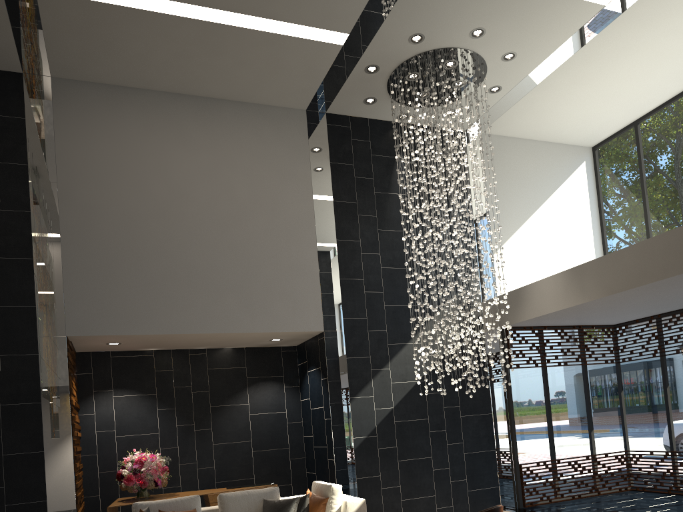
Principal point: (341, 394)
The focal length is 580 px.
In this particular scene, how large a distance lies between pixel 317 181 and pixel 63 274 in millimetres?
3575

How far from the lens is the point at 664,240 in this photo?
627 centimetres

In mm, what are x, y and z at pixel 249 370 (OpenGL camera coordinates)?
(-1404, 364, -8803)

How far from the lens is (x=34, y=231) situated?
6685mm

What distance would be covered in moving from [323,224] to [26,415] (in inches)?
177

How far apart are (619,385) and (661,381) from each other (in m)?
0.78

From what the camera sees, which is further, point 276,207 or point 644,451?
point 644,451

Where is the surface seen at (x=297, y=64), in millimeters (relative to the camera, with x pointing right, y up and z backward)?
(-542, 4034, -7032)

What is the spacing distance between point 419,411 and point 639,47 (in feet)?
17.8

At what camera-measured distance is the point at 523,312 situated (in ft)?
27.7

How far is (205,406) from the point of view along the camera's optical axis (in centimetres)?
851

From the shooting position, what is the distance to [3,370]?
21.2 ft

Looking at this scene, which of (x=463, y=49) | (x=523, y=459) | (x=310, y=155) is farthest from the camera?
(x=523, y=459)

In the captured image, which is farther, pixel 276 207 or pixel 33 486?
pixel 276 207

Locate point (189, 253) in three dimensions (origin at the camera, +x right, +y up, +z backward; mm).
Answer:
(-1939, 1796, -7318)

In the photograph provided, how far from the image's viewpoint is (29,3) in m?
5.72

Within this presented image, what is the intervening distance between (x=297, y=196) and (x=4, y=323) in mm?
4001

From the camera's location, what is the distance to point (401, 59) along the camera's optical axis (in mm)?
7109

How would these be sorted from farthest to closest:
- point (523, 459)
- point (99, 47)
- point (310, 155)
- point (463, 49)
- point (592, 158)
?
1. point (592, 158)
2. point (523, 459)
3. point (310, 155)
4. point (463, 49)
5. point (99, 47)

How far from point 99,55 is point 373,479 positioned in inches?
243

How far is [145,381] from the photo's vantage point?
8234 mm

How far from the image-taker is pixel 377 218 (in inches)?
329

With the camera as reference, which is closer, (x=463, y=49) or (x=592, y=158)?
(x=463, y=49)
